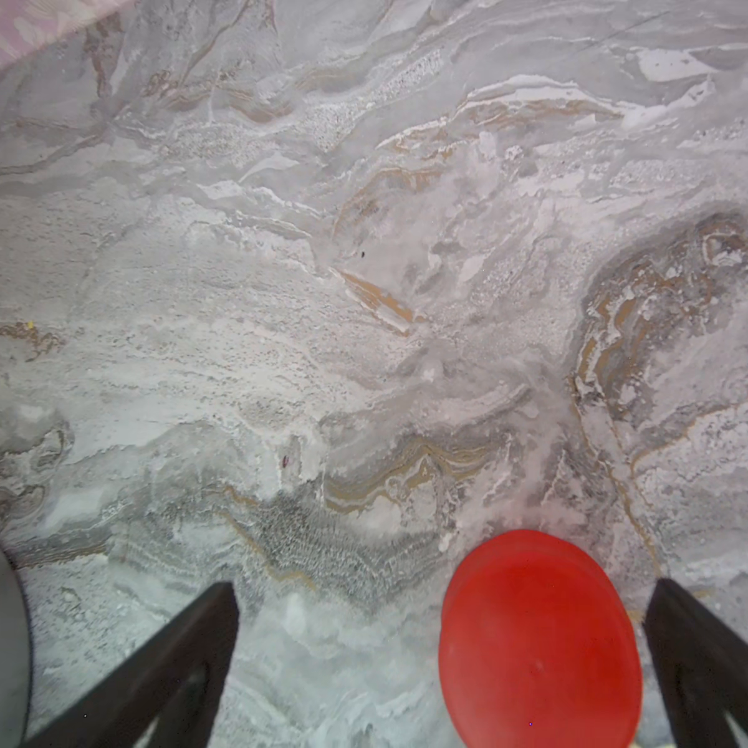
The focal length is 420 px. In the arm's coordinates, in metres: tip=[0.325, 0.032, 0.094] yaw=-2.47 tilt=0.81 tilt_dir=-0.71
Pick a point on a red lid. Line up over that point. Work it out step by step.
Red lid: pixel (541, 679)
Going straight down, the gripper lands at: (470, 575)
Gap right in the picture ≈ 0.023 m
Gap up in the picture ≈ -0.027 m
Picture right, in the arm's axes = (cos(yaw), sin(yaw)) = (cos(-2.47), sin(-2.47)) = (-0.783, -0.622)
Picture up, in the arm's axes = (-sin(yaw), cos(yaw)) = (0.622, -0.783)
Move = gap right · picture right + gap up · picture up = 0.023 · (-0.783, -0.622) + (-0.027) · (0.622, -0.783) = (-0.035, 0.007) m
Target = tip + move = (0.325, 0.032) + (-0.035, 0.007) = (0.290, 0.039) m
Length of the move = √((-0.035)² + 0.007²) = 0.036 m
Lined up before the move (within 0.02 m)? 0.036 ≥ 0.02, so no
